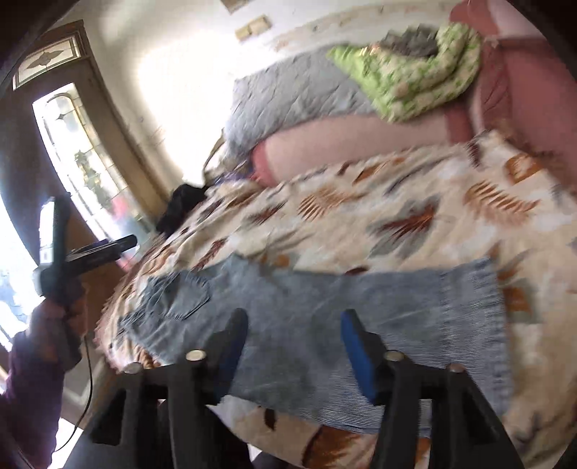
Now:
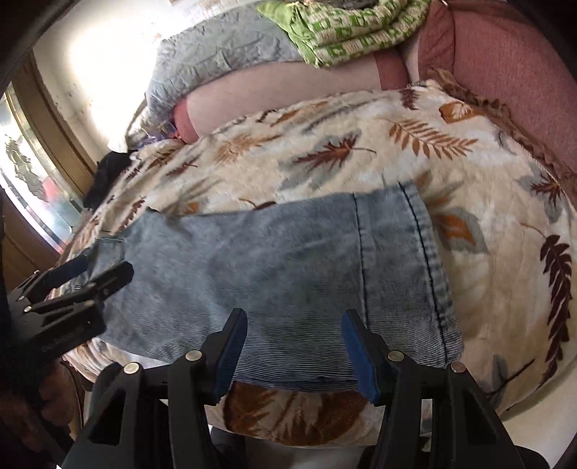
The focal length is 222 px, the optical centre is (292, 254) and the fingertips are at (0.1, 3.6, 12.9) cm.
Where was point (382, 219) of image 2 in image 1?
[464, 295]
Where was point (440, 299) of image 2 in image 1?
[499, 367]
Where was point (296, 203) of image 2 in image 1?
[391, 274]
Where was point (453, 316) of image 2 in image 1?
[507, 379]
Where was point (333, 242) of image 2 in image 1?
[422, 314]
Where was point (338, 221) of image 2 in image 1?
[427, 296]
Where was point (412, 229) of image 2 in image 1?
[487, 305]
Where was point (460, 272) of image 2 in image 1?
[517, 341]
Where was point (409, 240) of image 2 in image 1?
[483, 315]
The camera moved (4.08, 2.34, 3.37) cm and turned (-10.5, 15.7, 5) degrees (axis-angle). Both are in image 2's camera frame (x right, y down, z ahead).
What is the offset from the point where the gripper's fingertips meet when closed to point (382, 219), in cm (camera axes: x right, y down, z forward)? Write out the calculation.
Match in image 1: (464, 295)
Lens distortion: too large to triangulate
Depth by eye ~ 18.1 cm
Right of the camera ~ 7.9 cm
Down from the camera ~ -3.1 cm
From the fingertips = (right, down, depth) - fingertips = (7.9, -3.1, 18.1) - (0.1, 3.6, 12.9) = (7.8, -6.7, 5.2) cm
Between the fingers? no
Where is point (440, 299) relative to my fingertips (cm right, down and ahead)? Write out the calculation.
Match in image 1: (499, 367)
Lens distortion: too large to triangulate
Depth by eye ~ 12.2 cm
Right of the camera ~ 9.9 cm
Down from the camera ~ 3.0 cm
From the fingertips = (right, down, depth) - fingertips = (9.9, 3.0, 12.2) - (0.1, 3.6, 12.9) = (9.8, -0.6, -0.7) cm
Between the fingers? no
